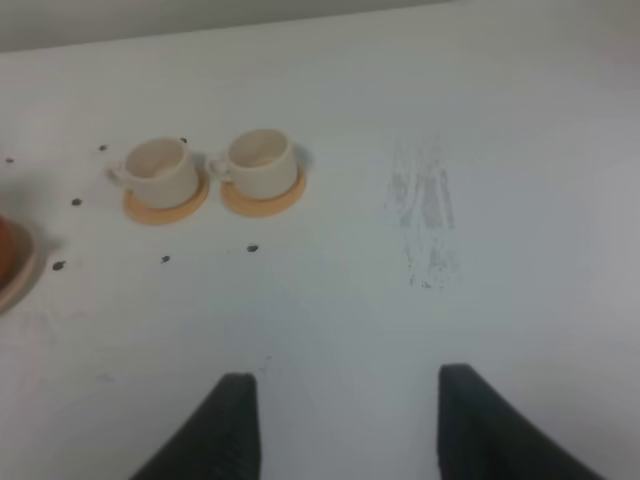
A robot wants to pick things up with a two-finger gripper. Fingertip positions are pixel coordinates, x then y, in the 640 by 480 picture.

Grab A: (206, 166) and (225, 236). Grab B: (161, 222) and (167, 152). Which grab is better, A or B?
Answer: B

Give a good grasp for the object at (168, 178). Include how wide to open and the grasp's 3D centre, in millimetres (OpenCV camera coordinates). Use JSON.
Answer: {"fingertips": [[126, 208], [197, 158]], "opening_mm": 77, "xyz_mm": [-133, -53, 521]}

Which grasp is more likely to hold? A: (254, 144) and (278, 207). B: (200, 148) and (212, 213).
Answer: A

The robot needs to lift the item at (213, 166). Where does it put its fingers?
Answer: [[227, 197], [308, 163]]

